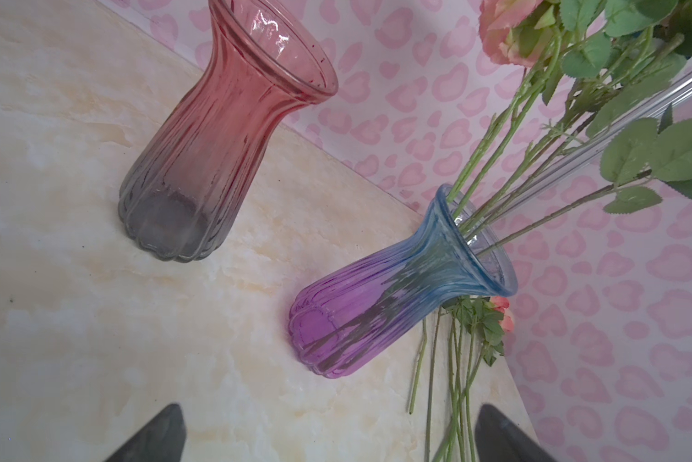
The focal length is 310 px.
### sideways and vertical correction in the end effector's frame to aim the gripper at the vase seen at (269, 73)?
left: 3.0 centimetres and up: 9.1 centimetres

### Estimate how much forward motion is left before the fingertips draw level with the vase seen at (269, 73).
14.1 centimetres

